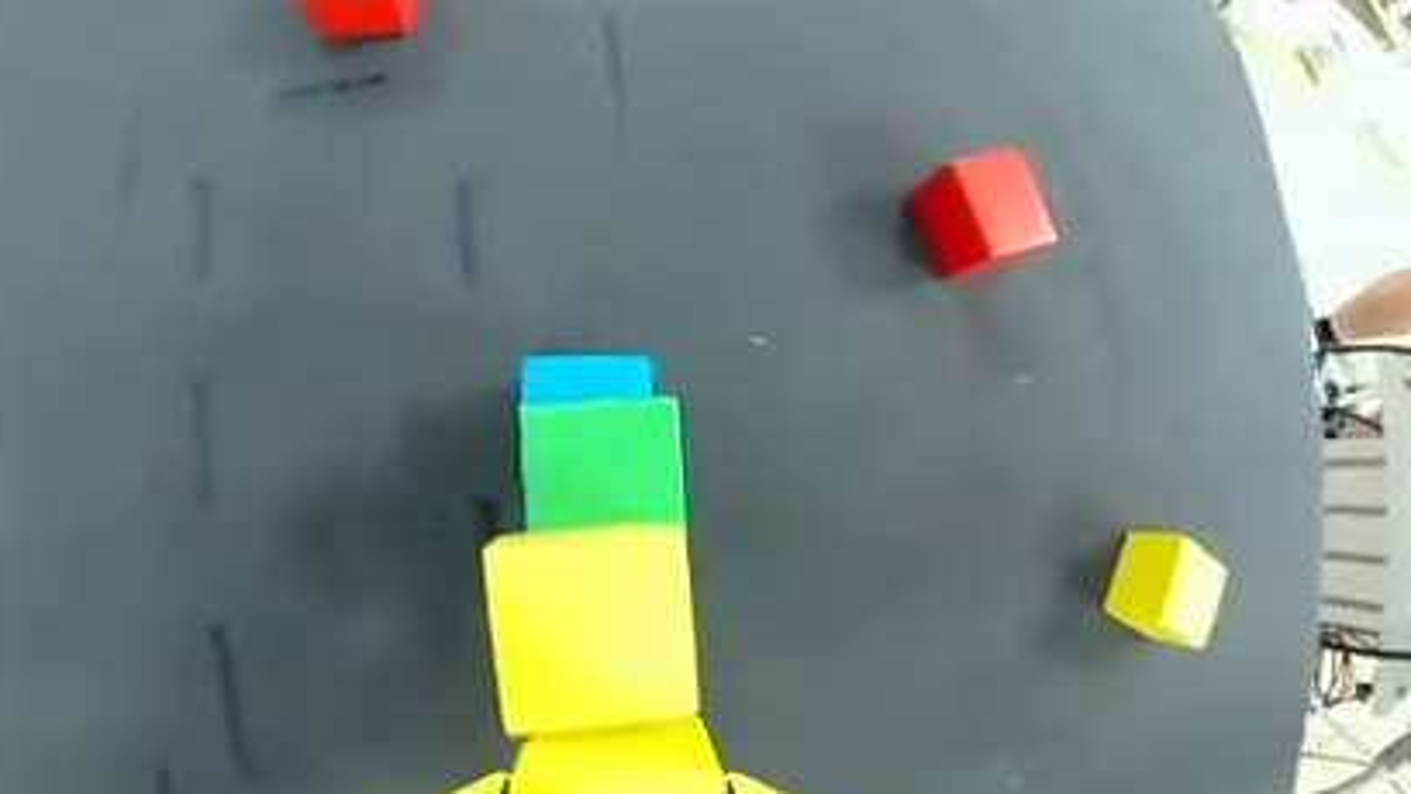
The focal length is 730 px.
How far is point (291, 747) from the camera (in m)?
0.191
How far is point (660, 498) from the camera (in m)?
0.139
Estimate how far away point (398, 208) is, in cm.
19.1
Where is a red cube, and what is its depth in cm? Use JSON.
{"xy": [978, 208], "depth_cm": 17.5}
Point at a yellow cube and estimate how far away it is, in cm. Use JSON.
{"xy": [595, 650], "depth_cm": 10.9}
